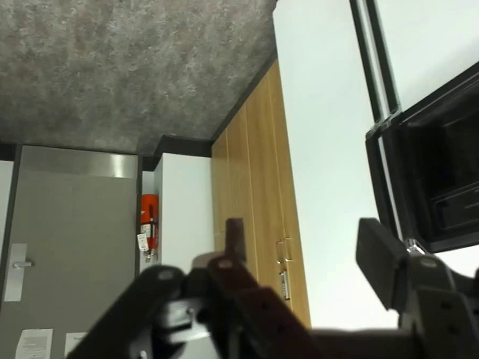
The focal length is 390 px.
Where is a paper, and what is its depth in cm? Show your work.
Position in the image: (34, 352)
Opposite edges: (16, 349), (51, 353)
Size in the image = √((51 − 16)² + (353 − 349)²) = 35 px
Real size ≈ 23.6 cm
Depth = focal length × real size / size in the image = 390 × 23.6 / 35 = 263.0 cm
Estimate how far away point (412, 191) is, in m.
0.896
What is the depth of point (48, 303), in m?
2.905
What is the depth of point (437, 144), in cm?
88.0
